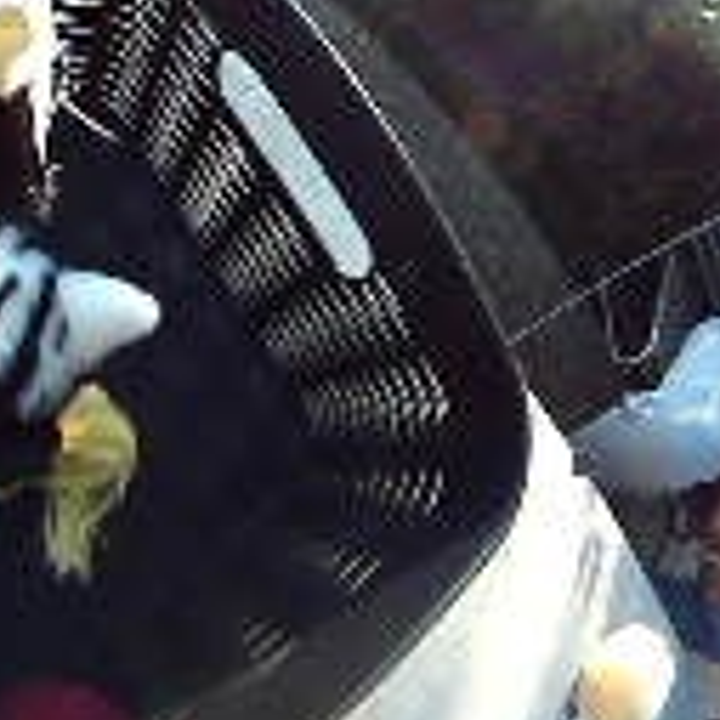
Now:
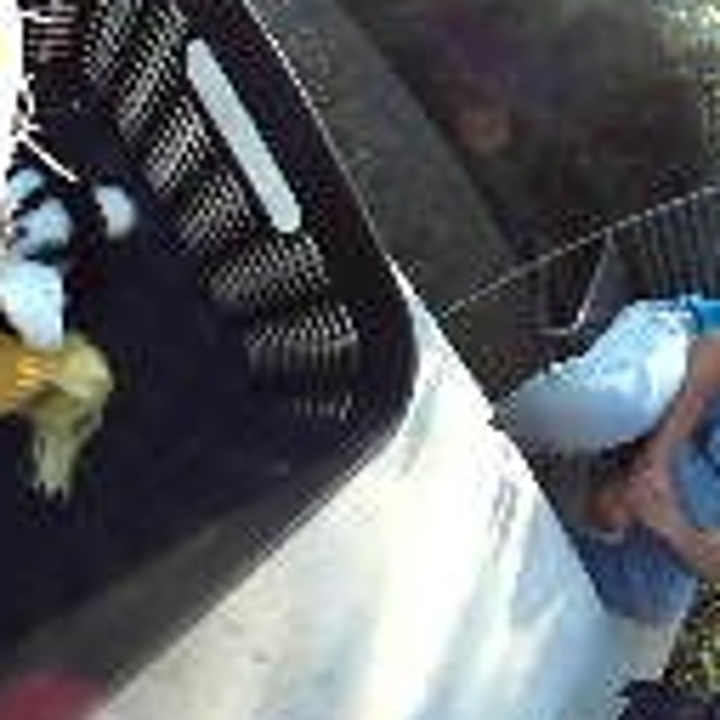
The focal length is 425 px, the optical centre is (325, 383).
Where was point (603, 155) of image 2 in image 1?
[653, 169]
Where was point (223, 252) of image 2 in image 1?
[276, 300]
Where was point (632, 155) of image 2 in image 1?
[683, 166]
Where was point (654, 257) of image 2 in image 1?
[713, 268]
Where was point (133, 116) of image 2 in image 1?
[165, 151]
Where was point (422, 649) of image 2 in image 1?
out of view
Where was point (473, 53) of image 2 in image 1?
[511, 76]
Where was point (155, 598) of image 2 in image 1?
out of view
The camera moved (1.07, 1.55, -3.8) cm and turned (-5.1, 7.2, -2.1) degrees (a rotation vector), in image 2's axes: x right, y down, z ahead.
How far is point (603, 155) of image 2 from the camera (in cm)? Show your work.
Match in image 1: (653, 169)
Lens distortion: too large to triangulate
Estimated depth ≈ 105.4 cm
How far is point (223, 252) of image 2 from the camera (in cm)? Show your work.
Match in image 1: (276, 300)
Lens distortion: small
Without the rotation = (276, 300) rotated by (5.1, -7.2, 2.1) degrees = (223, 255)
Shift in y = 255 − 252 = 3 px, too small to triangulate
Estimated depth ≈ 24.0 cm
